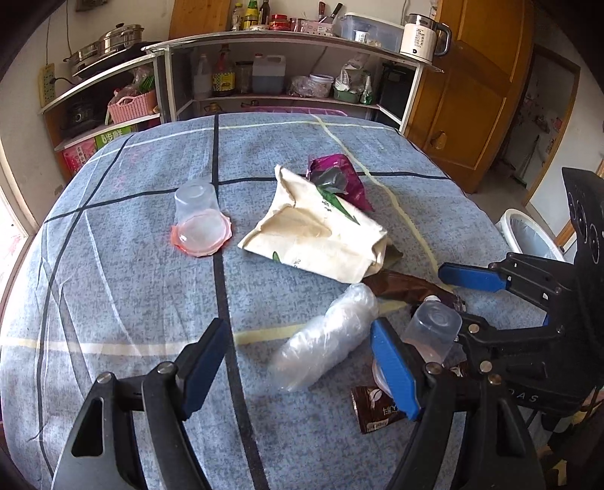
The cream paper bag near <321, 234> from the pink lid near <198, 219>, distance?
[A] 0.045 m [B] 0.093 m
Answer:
B
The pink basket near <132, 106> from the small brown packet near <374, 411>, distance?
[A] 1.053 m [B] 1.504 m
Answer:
A
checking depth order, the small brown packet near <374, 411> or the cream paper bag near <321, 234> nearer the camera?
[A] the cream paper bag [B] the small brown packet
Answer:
B
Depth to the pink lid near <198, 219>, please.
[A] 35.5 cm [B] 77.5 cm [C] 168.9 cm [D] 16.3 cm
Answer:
D
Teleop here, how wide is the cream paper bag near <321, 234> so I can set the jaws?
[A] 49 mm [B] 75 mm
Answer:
A
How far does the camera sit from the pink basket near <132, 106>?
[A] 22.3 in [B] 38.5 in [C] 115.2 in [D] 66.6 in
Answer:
A
